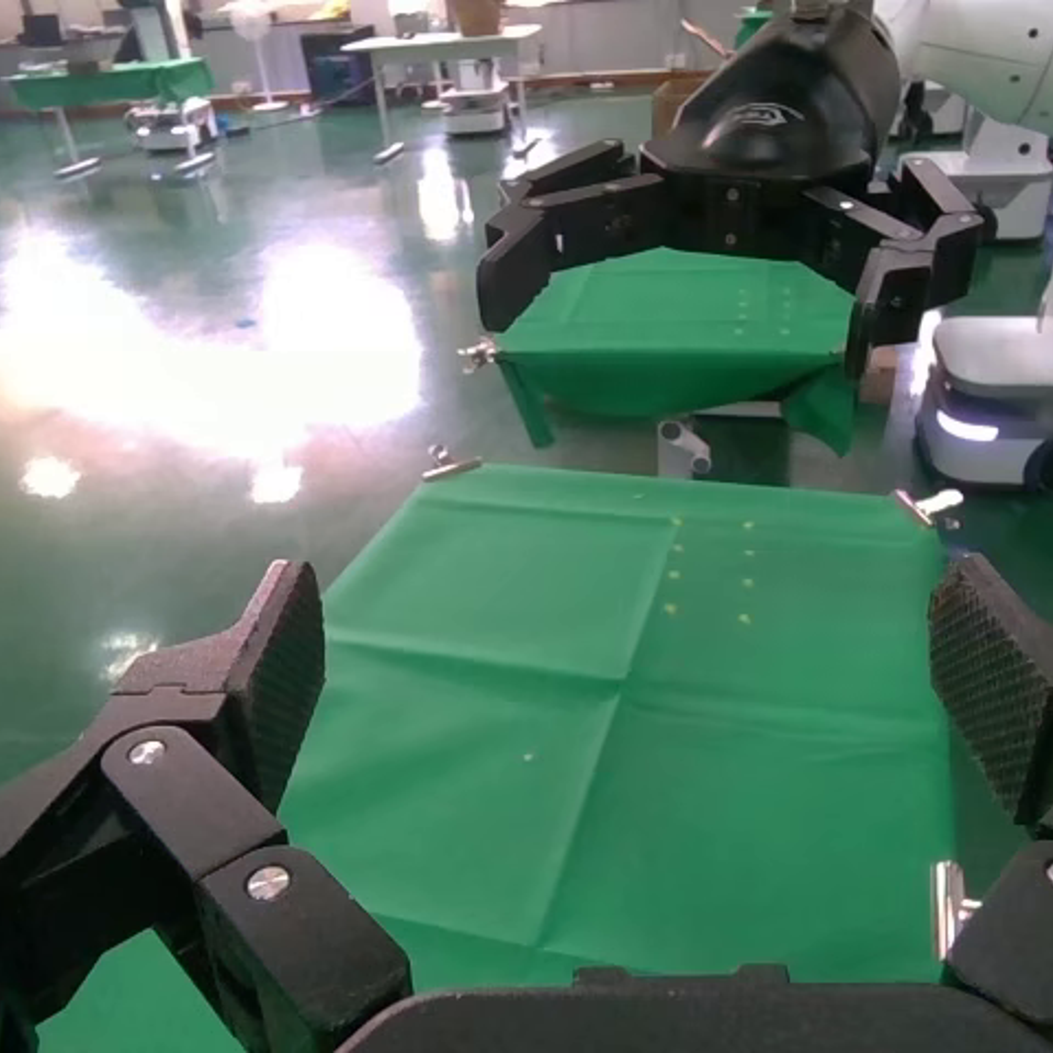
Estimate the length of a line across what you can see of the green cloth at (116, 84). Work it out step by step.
True span ≈ 126.5 cm
Opposite edges: (17, 93), (211, 76)
Span in the image = sqrt((211 - 17)^2 + (93 - 76)^2) = 195 px
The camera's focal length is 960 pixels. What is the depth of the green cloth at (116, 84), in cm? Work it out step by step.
Depth = focal length * true span / span in the image = 960 * 126.5 / 195 = 622.8 cm
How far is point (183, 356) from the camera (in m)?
3.200
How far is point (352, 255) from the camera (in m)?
4.067
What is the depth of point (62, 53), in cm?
625.0
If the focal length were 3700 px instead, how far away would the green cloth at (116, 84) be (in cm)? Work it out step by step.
Depth = focal length * true span / span in the image = 3700 * 126.5 / 195 = 2400.3 cm
